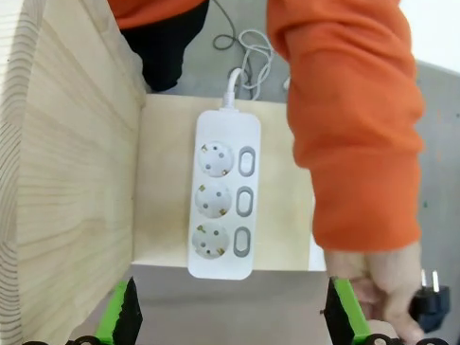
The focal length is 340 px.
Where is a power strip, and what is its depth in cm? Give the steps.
Location: (228, 135)
Opposite edges: (219, 278), (230, 110)
Size in the image = √((230 - 219)² + (278 - 110)²) = 168 px
Physical size ≈ 17.6 cm
Depth = focal length × physical size / size in the image = 340 × 17.6 / 168 = 35.6 cm
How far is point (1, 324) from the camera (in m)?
0.096
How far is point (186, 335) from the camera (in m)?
0.436
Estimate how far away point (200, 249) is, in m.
0.348
